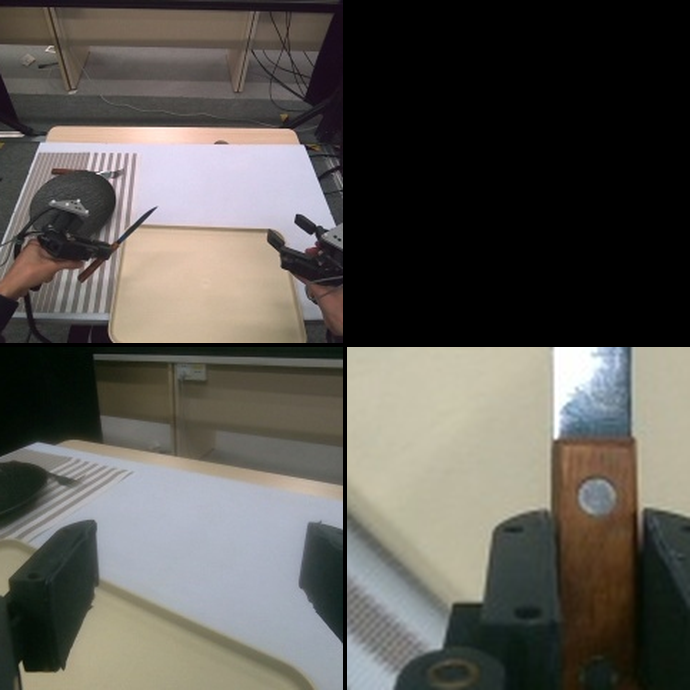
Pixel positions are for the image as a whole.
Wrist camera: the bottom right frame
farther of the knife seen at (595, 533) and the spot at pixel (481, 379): The spot at pixel (481, 379)
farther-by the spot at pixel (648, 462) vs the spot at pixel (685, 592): 6.3 in
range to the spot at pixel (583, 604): 3.7 in
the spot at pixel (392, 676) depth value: 7.4 in
